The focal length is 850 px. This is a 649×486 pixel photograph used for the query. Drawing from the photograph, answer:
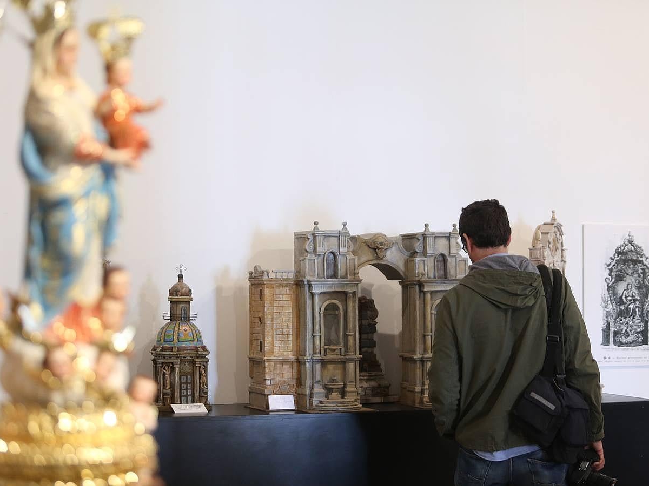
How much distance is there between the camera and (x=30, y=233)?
1.88m

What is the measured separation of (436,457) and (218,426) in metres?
1.32

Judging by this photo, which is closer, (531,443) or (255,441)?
(531,443)

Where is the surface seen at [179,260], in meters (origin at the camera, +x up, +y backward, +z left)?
(-0.10, -5.12, 0.87)

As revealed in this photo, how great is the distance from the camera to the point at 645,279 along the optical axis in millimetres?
6556

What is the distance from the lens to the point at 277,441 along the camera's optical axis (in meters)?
4.56

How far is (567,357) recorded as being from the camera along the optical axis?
352 cm

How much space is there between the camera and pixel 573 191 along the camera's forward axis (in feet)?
20.7

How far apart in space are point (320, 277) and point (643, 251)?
302 cm

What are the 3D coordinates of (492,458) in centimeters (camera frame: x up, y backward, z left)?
(-87, -344, -68)

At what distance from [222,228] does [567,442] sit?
260cm

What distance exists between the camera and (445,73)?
5925 mm

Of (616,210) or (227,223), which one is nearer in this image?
(227,223)

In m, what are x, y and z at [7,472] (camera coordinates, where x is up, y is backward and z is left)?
(-0.49, -1.81, 0.67)

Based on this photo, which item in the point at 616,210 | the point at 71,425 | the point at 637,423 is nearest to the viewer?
the point at 71,425

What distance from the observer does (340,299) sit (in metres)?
4.87

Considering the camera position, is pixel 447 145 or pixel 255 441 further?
pixel 447 145

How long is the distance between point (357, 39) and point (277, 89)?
2.24 feet

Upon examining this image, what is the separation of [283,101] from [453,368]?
2.54m

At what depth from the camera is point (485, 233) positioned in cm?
355

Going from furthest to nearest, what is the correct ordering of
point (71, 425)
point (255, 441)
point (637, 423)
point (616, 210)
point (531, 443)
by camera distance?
point (616, 210) → point (637, 423) → point (255, 441) → point (531, 443) → point (71, 425)

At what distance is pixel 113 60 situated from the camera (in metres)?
1.95

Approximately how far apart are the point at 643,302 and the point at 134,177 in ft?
13.0
